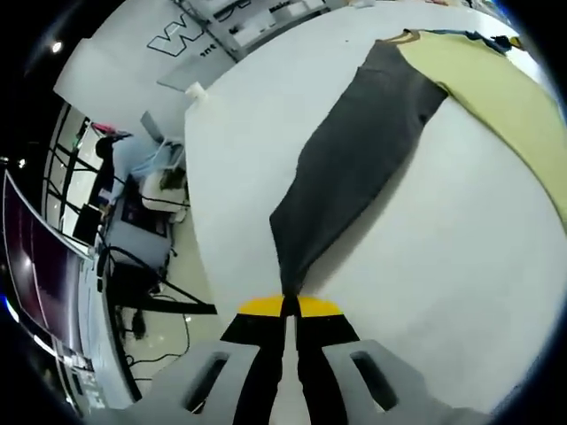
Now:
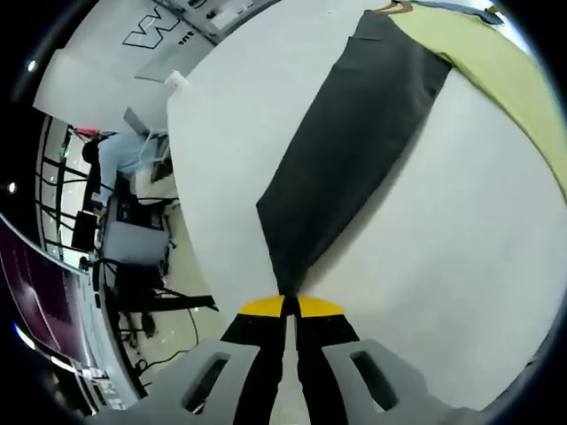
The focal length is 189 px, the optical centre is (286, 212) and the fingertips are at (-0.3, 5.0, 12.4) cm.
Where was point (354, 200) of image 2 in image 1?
[352, 212]
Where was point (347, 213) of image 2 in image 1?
[344, 222]
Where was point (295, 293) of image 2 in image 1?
[296, 293]
